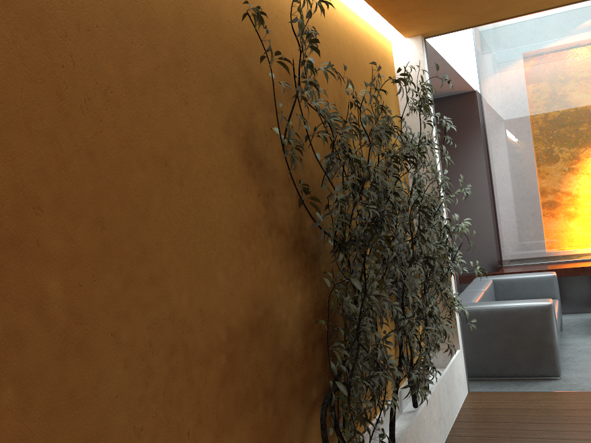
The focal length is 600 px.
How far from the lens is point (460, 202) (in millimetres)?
7896

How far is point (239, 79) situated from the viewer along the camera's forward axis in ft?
8.19

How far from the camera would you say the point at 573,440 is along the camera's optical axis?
3.74 meters

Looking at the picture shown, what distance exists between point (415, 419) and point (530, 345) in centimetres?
208

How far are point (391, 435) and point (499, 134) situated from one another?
5731 millimetres

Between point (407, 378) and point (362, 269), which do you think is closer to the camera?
point (362, 269)

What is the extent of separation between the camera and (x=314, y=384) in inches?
111

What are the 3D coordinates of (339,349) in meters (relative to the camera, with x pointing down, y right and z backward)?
(0.52, 0.18, -2.42)

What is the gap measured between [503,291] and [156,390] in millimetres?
5721

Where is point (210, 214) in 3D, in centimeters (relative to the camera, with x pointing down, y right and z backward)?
(-2, -31, -219)

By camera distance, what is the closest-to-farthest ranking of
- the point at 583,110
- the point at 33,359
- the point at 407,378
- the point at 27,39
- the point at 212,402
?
the point at 33,359 < the point at 27,39 < the point at 212,402 < the point at 407,378 < the point at 583,110

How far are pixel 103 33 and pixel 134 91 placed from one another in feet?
0.63

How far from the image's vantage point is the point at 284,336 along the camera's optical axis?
261 centimetres

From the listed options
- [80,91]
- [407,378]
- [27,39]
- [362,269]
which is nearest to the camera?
[27,39]

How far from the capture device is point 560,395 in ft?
15.0

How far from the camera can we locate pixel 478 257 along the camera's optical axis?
7.84 meters

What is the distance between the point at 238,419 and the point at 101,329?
777mm

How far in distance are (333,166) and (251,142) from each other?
481mm

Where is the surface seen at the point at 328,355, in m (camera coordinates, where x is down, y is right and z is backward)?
(0.55, 0.14, -2.44)

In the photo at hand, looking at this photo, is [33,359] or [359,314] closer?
[33,359]

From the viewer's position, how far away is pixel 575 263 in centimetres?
764

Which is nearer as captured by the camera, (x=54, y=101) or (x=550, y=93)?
(x=54, y=101)

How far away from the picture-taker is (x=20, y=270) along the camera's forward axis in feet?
4.68
